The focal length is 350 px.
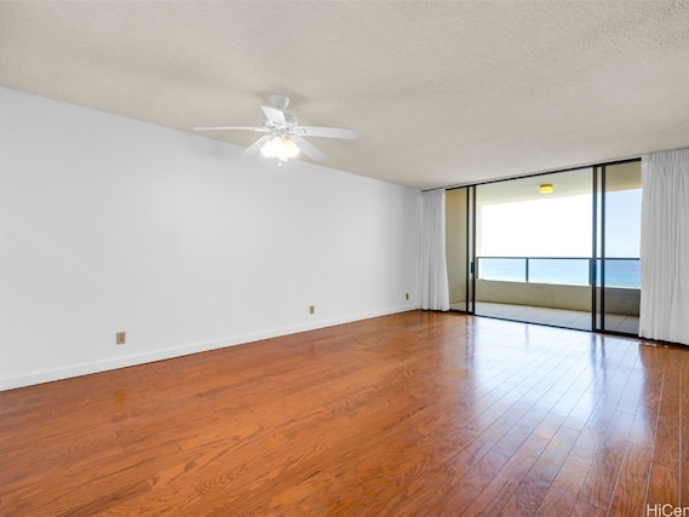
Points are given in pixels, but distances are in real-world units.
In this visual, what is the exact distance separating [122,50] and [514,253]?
7763 mm

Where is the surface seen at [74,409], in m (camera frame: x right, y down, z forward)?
(-1.87, 1.05, 2.53)

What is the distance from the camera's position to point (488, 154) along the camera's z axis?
14.0 ft

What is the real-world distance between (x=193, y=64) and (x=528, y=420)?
3250 mm

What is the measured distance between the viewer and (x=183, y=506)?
5.09ft

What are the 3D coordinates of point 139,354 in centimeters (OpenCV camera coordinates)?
(-199, 94, 352)

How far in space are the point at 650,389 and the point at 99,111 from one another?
5244 mm

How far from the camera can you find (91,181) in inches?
128

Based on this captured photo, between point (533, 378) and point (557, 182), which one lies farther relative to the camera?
point (557, 182)

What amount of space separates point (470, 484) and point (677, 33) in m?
2.72

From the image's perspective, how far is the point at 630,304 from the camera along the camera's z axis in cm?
587

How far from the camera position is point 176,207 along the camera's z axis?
377cm

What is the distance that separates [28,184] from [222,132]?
1.69 metres

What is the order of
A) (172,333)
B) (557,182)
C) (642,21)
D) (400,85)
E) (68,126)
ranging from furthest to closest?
1. (557,182)
2. (172,333)
3. (68,126)
4. (400,85)
5. (642,21)

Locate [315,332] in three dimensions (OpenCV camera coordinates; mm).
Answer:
(-388, 1013, 4837)

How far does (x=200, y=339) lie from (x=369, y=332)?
2.14 m

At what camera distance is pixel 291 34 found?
81.2 inches

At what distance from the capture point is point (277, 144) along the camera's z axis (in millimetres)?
2932

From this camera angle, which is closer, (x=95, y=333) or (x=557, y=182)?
(x=95, y=333)

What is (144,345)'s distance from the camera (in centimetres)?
357

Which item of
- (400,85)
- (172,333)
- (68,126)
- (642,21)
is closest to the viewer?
(642,21)

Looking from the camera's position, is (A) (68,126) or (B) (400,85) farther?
(A) (68,126)

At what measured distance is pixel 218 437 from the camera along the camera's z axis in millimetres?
2133
